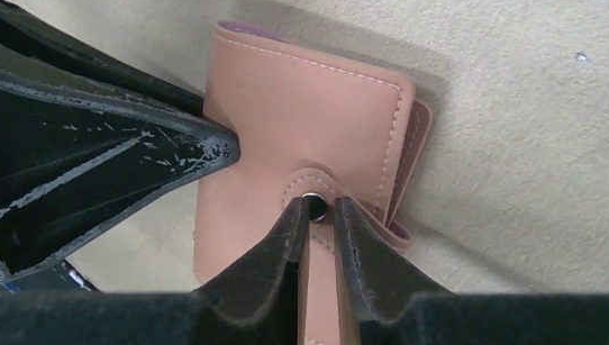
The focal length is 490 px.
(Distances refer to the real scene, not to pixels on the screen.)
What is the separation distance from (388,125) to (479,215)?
0.04 meters

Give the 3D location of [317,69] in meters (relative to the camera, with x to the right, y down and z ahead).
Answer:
(0.004, -0.031, 0.143)

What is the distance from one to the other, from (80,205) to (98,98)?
0.126 feet

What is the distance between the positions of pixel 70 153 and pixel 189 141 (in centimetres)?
3.5

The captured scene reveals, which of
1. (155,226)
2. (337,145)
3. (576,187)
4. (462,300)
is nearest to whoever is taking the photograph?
(462,300)

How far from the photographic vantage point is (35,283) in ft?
1.09

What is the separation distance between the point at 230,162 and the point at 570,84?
10.8cm

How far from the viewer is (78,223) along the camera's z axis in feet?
0.51

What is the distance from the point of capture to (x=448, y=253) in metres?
0.15

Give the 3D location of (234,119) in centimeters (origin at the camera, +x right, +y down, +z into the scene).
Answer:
(-2.4, -1.8, 16.7)

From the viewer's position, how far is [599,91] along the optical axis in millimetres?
115

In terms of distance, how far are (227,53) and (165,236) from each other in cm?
11.5

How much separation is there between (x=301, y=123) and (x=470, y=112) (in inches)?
1.99

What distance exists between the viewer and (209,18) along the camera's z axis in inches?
7.02

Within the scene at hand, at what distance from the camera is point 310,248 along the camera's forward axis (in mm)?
163

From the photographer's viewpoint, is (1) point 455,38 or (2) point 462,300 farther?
(1) point 455,38

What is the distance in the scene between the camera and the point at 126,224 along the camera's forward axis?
0.26 meters

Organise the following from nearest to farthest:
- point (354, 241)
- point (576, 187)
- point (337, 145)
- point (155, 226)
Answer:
1. point (354, 241)
2. point (576, 187)
3. point (337, 145)
4. point (155, 226)

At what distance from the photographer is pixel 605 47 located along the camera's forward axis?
11.2 cm

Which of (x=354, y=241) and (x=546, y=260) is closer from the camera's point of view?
(x=354, y=241)

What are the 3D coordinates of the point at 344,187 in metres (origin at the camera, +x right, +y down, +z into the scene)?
(0.012, 0.004, 0.151)

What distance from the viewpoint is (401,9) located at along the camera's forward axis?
0.14 m

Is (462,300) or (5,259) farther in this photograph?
(5,259)
